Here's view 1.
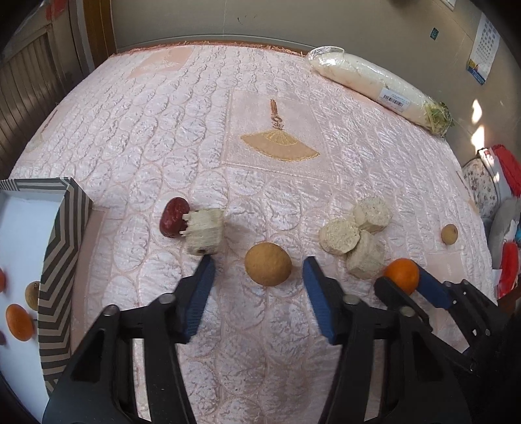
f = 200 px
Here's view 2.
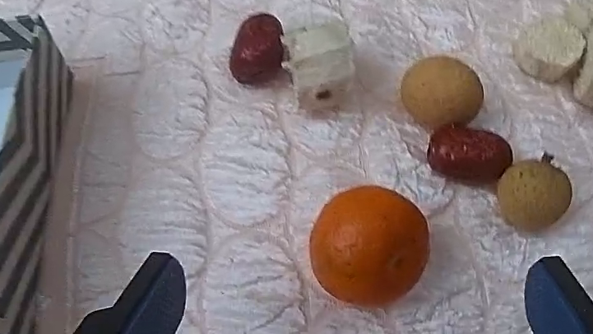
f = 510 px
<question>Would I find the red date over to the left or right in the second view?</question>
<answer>right</answer>
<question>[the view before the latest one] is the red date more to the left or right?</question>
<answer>left</answer>
